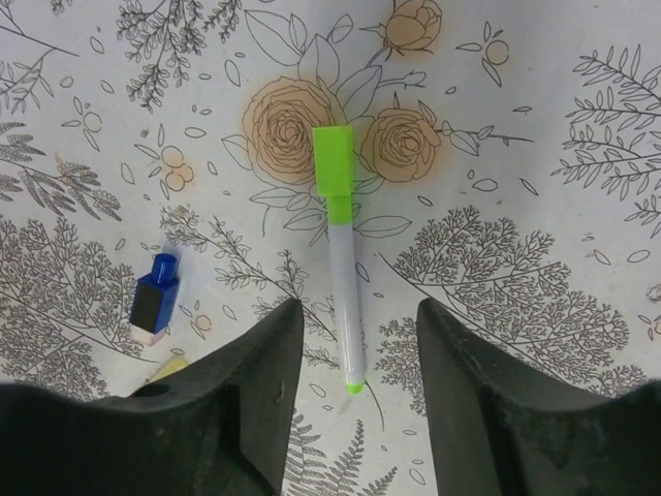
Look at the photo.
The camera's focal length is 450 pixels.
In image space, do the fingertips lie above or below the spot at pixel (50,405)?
above
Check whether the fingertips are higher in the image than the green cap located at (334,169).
no
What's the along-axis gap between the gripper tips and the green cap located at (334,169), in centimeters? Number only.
4.0
